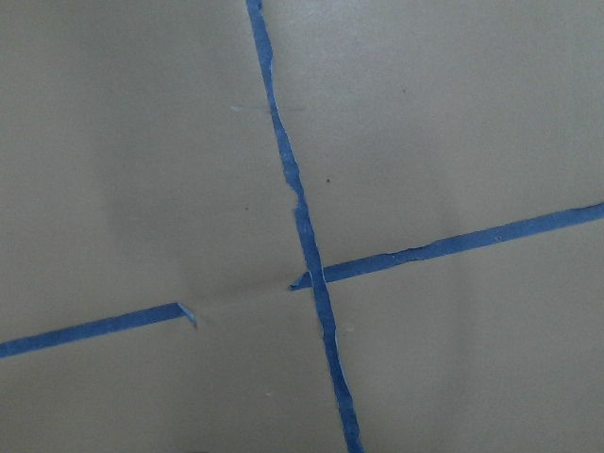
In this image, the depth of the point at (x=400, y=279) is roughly 27.5cm.
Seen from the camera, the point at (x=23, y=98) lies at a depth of 29.8cm.
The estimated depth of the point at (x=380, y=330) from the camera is 27.5cm.
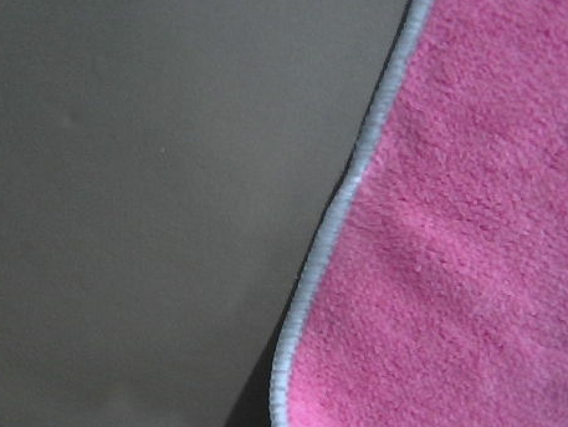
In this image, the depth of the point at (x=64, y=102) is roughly 17.9cm.
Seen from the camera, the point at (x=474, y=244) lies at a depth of 19.0cm.
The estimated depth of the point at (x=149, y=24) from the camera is 18.2cm.
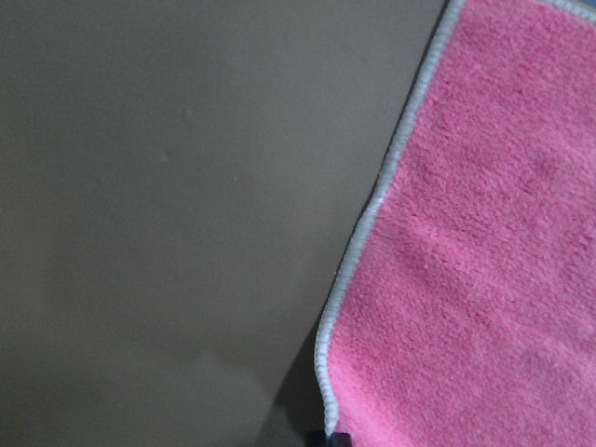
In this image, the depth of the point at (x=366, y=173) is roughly 18.8cm.
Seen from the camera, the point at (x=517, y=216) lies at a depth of 18.8cm.
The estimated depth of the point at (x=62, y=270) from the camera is 18.1cm.
